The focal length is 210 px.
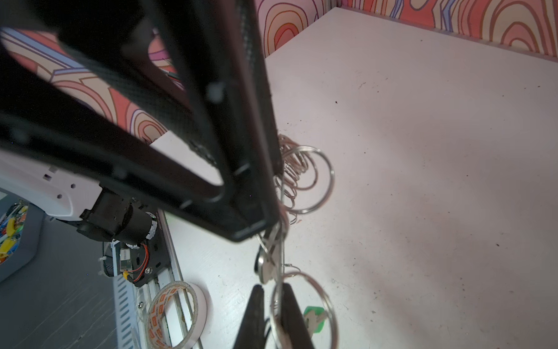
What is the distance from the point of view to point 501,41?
1.475 ft

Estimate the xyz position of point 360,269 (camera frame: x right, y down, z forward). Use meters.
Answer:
(0.110, 0.122, 0.294)

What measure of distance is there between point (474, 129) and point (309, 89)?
31.3cm

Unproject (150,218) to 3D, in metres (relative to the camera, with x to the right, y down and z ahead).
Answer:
(-0.257, 0.081, 0.403)

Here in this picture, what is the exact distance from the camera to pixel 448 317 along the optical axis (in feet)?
0.815

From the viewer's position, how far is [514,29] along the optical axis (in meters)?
0.427

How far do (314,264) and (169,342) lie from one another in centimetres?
24.5

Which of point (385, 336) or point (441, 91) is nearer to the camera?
point (385, 336)

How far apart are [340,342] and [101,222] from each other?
369 millimetres

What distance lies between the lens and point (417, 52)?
47.7 cm

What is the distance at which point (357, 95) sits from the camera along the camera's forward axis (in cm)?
45.9

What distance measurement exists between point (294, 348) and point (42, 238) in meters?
0.745

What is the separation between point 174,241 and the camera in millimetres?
396

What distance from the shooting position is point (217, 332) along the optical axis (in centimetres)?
29.8

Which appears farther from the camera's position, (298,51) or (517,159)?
(298,51)

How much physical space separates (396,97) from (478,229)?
0.834 feet

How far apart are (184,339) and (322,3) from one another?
0.876 metres

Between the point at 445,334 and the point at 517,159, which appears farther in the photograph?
the point at 517,159

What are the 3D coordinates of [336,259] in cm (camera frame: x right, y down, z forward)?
(8.1, 11.6, 30.7)

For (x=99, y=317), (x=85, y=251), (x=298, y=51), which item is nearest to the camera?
(x=99, y=317)

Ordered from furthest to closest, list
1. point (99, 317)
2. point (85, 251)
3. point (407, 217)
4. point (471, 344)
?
point (85, 251)
point (99, 317)
point (407, 217)
point (471, 344)

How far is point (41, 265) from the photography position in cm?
44.5

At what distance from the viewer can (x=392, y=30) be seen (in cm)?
53.9
